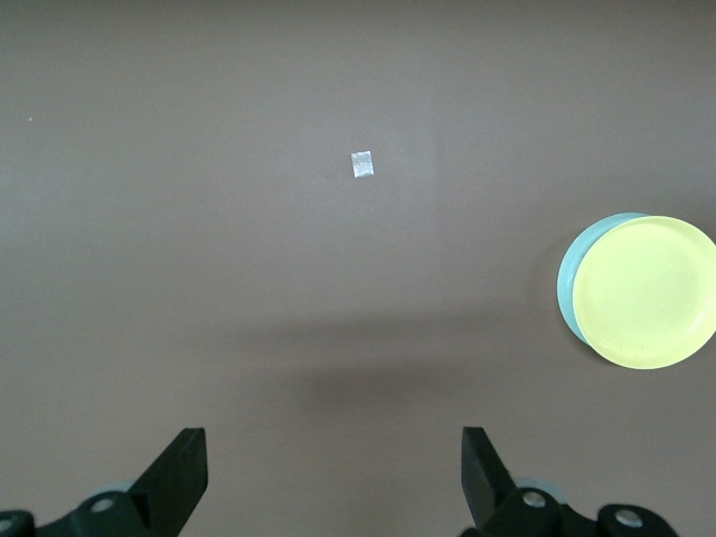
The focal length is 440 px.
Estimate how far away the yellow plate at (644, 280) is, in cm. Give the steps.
Actual span ≈ 18.0 cm
Opposite edges: (644, 217), (644, 368)
Apparent span = 368 - 217 = 151 px
Depth = focal length · actual span / apparent span = 440 · 18.0 / 151 = 52.5 cm
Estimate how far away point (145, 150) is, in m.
0.536
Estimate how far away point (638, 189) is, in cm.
53.2
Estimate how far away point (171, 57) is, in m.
0.524
